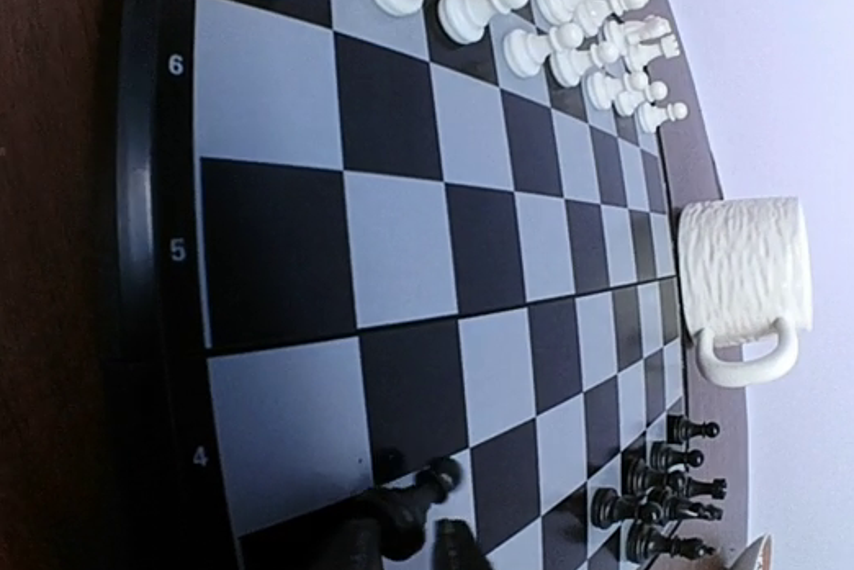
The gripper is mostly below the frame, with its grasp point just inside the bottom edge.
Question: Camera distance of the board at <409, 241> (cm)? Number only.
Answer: 12.2

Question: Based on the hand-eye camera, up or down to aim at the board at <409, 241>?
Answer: up

